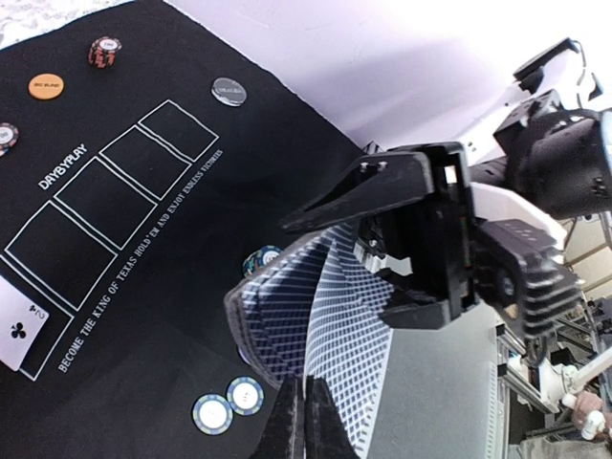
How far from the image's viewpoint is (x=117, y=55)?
0.396 meters

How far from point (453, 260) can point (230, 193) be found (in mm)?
306

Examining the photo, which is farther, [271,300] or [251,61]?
[251,61]

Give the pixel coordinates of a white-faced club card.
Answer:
(14, 330)

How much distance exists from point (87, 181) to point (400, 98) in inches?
23.86

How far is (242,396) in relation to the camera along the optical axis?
0.290 meters

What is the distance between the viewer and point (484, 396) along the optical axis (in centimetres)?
53.0

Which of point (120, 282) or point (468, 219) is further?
point (120, 282)

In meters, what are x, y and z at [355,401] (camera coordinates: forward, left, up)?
(0.110, -0.019, -0.066)

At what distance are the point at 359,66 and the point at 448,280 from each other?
58.5cm

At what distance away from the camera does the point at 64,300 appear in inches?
9.17

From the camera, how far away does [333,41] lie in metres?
0.597

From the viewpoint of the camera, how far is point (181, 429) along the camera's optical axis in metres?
0.240

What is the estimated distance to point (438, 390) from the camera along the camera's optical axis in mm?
458

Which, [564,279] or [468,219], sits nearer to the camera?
[564,279]

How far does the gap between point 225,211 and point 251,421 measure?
24.1 centimetres

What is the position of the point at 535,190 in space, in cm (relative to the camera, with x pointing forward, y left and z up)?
(16.3, -14.1, 2.1)

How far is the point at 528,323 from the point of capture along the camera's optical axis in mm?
91
